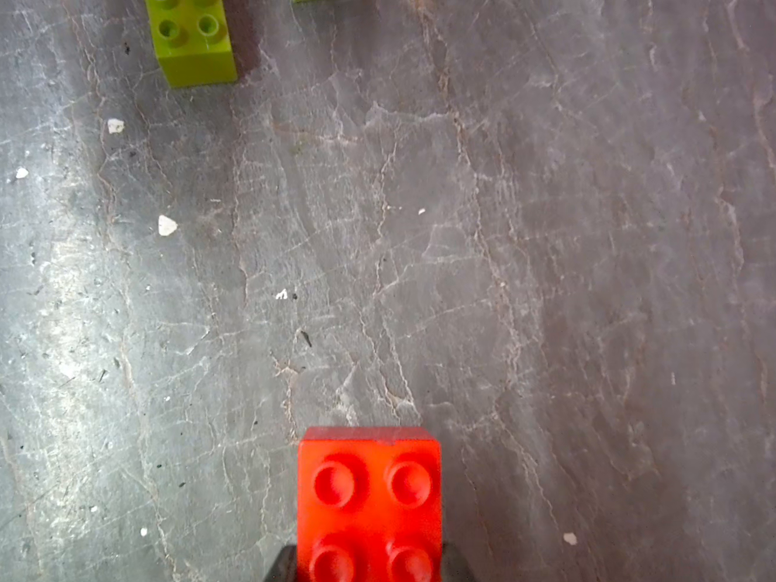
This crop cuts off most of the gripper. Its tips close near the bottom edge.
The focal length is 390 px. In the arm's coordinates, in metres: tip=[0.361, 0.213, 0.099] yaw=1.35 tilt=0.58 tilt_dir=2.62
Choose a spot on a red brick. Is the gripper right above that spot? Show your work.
Red brick: pixel (369, 543)
Where the gripper would land: (359, 563)
Gap right in the image ≈ -0.001 m
Gap up in the image ≈ 0.009 m
Image right, in the arm's axes = (cos(yaw), sin(yaw)) = (cos(1.35), sin(1.35)) = (0.219, 0.976)
Image up, in the arm's axes = (-sin(yaw), cos(yaw)) = (-0.976, 0.219)
Move = gap right × image right + gap up × image up = -0.001 × (0.219, 0.976) + 0.009 × (-0.976, 0.219) = (-0.009, 0.001) m
Target = tip + move = (0.361, 0.213) + (-0.009, 0.001) = (0.352, 0.214) m
Distance to move = √((-0.009)² + 0.001²) = 0.009 m
Lined up (within 0.02 m)? 0.009 < 0.02, so yes
